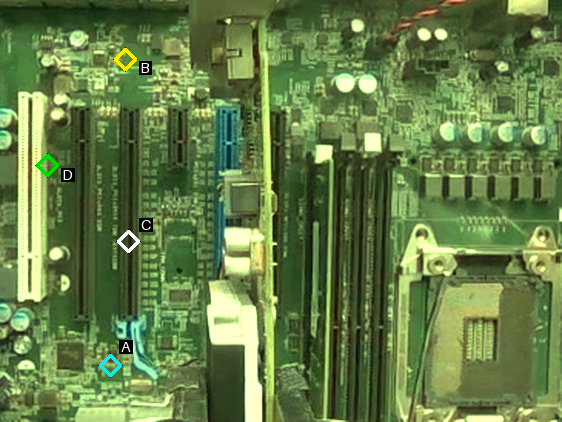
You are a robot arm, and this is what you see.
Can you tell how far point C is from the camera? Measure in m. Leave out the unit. 0.255
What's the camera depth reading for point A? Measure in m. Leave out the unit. 0.258
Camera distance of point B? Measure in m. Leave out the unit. 0.253
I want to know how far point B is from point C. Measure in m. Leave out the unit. 0.078
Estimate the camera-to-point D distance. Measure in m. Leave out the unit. 0.247
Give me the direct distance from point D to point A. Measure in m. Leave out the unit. 0.091
